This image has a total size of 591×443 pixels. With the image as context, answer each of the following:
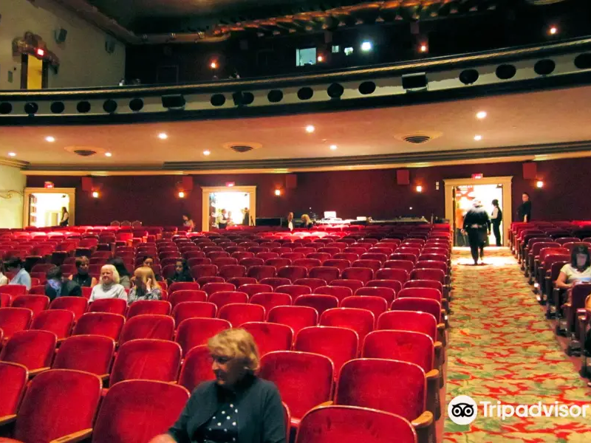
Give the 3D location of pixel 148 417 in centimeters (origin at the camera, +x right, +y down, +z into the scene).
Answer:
(-72, 96, 236)

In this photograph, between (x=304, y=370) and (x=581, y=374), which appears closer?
(x=304, y=370)

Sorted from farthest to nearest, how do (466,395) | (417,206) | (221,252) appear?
1. (417,206)
2. (221,252)
3. (466,395)

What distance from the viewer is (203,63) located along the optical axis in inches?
668

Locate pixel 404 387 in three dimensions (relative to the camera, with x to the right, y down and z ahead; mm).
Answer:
(567, 864, 2543)

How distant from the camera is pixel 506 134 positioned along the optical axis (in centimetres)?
1177

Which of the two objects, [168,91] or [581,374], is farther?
[168,91]

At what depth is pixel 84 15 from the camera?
14522mm

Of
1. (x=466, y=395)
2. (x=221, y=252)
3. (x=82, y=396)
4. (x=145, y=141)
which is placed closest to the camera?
(x=82, y=396)

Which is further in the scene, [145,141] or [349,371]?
[145,141]

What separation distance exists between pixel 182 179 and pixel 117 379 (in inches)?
580

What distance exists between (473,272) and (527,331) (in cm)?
367

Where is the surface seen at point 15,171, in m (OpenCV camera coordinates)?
(-9.67, -1.72, 16.44)

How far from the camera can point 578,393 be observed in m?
3.57

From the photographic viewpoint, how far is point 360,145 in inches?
521

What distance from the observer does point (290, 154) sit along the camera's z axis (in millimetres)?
14994

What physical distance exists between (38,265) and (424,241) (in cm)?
669

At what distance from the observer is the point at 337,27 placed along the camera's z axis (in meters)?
15.3

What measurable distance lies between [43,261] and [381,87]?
6.97 metres

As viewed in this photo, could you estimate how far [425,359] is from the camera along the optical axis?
3.08 m

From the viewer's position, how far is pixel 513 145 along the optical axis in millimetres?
13389

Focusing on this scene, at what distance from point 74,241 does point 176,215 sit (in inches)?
290

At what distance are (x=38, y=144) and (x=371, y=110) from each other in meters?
9.06
